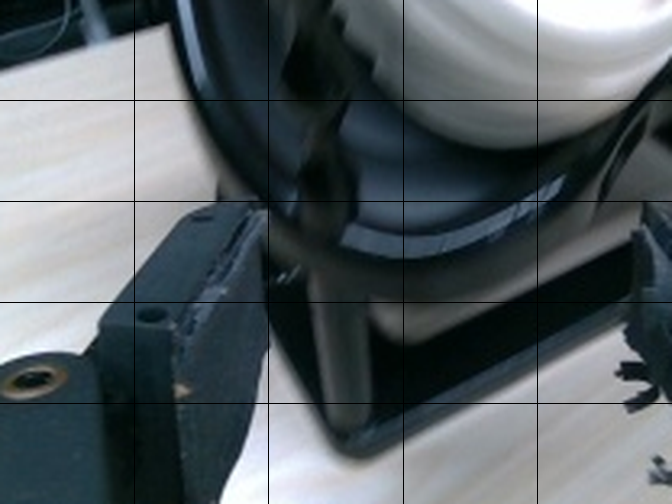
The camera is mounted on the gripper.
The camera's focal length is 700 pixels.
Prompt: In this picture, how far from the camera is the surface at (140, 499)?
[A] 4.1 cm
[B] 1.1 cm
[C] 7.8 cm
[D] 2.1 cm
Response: [C] 7.8 cm

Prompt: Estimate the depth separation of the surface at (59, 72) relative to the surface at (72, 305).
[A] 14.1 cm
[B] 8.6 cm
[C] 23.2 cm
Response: [A] 14.1 cm

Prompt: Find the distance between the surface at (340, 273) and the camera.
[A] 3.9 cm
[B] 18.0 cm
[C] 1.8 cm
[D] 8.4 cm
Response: [B] 18.0 cm

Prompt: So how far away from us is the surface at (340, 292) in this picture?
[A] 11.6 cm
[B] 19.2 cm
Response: [B] 19.2 cm

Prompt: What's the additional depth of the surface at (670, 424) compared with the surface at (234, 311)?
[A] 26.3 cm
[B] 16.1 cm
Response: [B] 16.1 cm

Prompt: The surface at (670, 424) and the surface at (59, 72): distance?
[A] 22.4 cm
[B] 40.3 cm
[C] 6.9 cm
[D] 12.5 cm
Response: [B] 40.3 cm

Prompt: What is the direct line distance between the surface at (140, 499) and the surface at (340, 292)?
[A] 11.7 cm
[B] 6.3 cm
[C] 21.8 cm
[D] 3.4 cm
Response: [A] 11.7 cm

